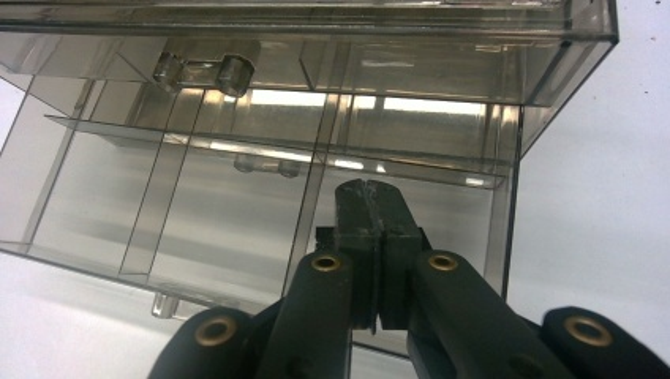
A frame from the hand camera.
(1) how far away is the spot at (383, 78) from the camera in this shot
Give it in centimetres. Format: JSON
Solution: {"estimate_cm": 11.2}
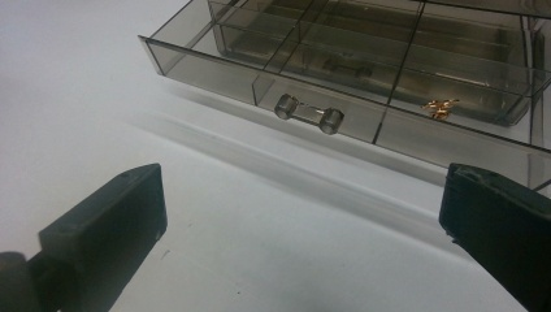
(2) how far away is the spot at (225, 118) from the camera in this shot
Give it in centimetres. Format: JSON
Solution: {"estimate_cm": 20.7}
